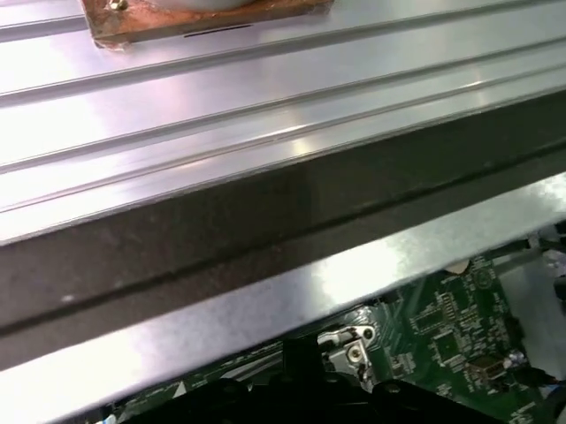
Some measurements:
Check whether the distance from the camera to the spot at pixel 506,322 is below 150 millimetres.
No
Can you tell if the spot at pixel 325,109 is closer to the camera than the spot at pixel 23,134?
No
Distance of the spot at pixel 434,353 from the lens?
203 millimetres
